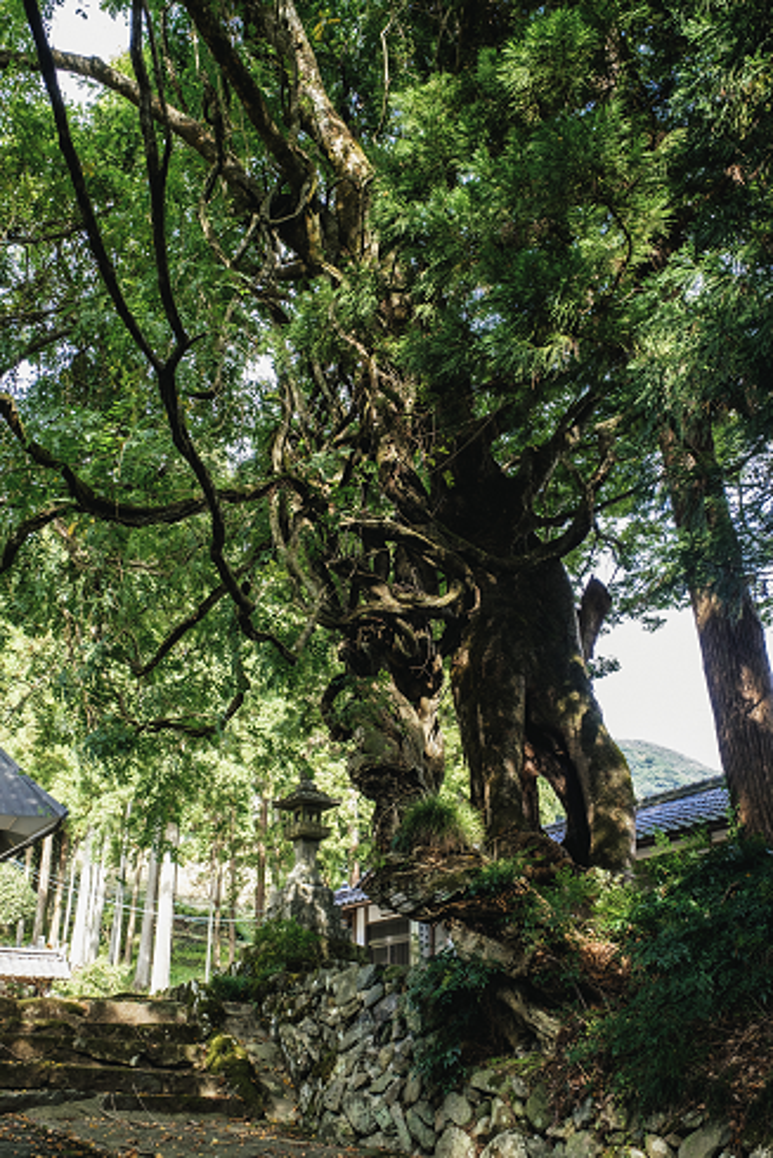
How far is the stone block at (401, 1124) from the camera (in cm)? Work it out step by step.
Edge pixels: (394, 1102), (409, 1153)
Physical size: about 35.3 cm
Size in pixels = sqrt((409 - 394)^2 + (1153 - 1102)^2) = 53 px
Focal length: about 770 px
Distance from the camera = focal length * physical size / size in pixels = 770 * 35.3 / 53 = 512.8 cm
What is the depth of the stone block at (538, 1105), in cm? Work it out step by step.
Edge pixels: (535, 1086), (543, 1132)
Physical size: about 25.8 cm
Size in pixels = sqrt((543 - 535)^2 + (1132 - 1086)^2) = 47 px
Distance from the camera = focal length * physical size / size in pixels = 770 * 25.8 / 47 = 422.7 cm
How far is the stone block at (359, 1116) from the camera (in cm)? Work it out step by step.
Edge pixels: (351, 1092), (365, 1136)
Physical size: about 33.0 cm
Size in pixels = sqrt((365 - 351)^2 + (1136 - 1092)^2) = 46 px
Distance from the camera = focal length * physical size / size in pixels = 770 * 33.0 / 46 = 552.4 cm
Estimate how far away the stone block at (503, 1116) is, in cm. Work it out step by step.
Edge pixels: (499, 1097), (499, 1132)
Physical size: about 20.3 cm
Size in pixels = 1132 - 1097 = 35 px
Distance from the camera = focal length * physical size / size in pixels = 770 * 20.3 / 35 = 446.6 cm
